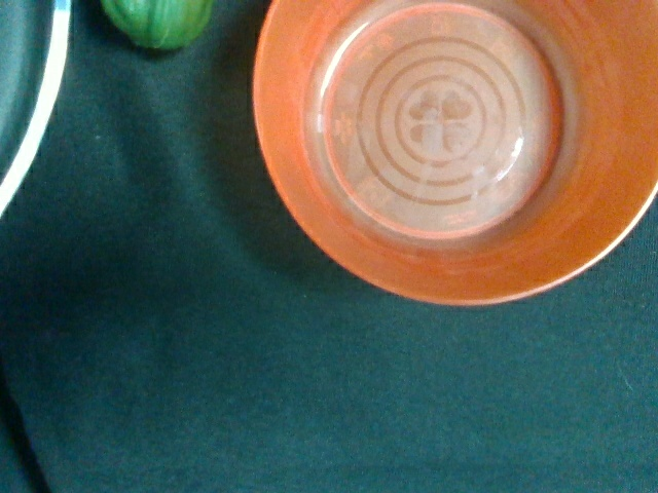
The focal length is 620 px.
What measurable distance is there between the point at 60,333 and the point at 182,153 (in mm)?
78

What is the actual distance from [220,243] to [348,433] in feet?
0.270

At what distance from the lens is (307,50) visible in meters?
0.207

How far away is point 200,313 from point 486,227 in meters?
0.107

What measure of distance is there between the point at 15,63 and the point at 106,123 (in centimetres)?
3.7

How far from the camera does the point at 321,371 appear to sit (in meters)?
0.225

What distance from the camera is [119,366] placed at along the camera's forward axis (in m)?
0.226

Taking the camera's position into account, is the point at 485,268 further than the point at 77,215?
No

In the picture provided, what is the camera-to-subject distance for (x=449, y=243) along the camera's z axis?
222 mm

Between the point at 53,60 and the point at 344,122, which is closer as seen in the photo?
the point at 53,60

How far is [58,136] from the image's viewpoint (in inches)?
8.82

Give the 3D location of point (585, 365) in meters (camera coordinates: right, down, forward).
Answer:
(0.090, 0.042, 0.223)

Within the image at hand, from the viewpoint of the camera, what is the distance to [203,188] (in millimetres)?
224

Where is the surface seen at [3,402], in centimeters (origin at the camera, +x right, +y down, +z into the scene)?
(-11.7, 5.6, 22.7)

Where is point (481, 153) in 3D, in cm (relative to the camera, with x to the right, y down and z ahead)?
(5.3, -3.3, 22.2)

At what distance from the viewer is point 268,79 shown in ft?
0.599

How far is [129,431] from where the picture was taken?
226 mm

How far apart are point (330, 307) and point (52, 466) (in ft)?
0.378

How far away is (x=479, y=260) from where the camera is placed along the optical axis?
0.688ft

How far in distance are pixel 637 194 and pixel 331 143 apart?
0.328 feet
